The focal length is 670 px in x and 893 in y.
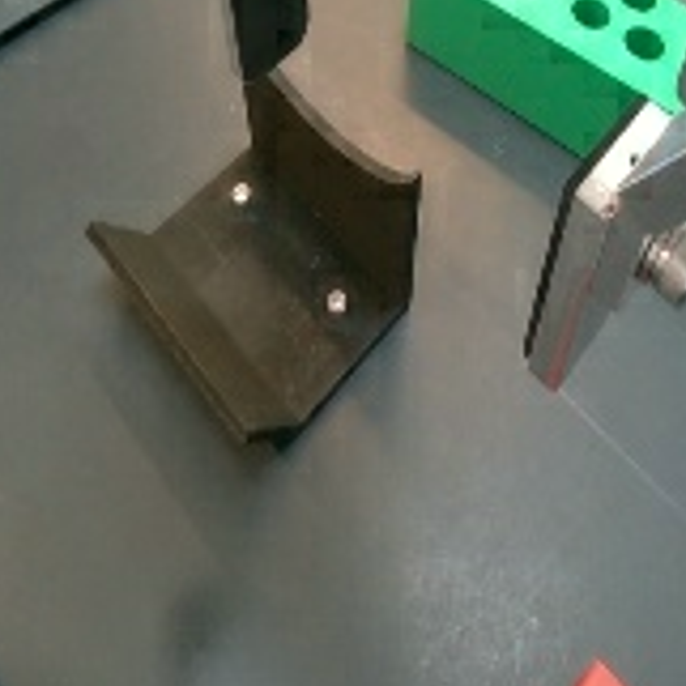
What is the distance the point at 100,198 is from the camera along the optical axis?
37.8 centimetres

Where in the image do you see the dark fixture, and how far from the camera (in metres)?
(266, 279), 0.343 metres

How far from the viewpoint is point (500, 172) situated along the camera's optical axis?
0.379 meters

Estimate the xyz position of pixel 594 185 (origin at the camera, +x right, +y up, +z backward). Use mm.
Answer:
(44, 21, -113)

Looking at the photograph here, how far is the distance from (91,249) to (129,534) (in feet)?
0.418

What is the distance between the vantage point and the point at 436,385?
0.325 metres

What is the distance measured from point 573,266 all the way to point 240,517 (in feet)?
0.694

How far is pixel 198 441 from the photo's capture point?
316 mm

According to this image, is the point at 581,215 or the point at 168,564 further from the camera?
the point at 168,564

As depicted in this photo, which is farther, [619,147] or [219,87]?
[219,87]

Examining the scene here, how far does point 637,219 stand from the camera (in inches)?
4.39

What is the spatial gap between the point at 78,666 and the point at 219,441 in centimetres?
9.0

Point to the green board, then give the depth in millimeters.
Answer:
(581, 36), 352 millimeters

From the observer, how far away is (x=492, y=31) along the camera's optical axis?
376 millimetres

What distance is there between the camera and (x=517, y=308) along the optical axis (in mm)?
342

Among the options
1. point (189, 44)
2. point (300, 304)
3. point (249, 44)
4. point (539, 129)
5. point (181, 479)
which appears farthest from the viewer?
point (189, 44)

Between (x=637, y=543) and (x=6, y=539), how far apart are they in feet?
0.912

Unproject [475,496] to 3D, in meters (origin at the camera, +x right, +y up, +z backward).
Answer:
(0.060, -0.052, -0.302)

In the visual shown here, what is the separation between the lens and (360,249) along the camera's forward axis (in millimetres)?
338
